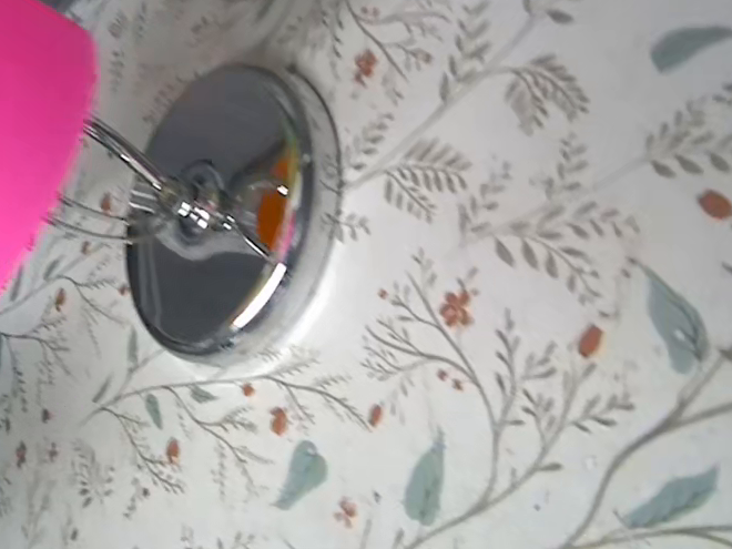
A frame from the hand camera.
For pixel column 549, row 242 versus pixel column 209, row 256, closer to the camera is pixel column 549, row 242.
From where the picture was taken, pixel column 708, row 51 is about 10.1 inches away.
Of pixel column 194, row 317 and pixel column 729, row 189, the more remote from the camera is pixel column 194, row 317.
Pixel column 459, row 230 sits 11.8 inches from the camera.
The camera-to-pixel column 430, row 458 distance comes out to 11.5 inches.
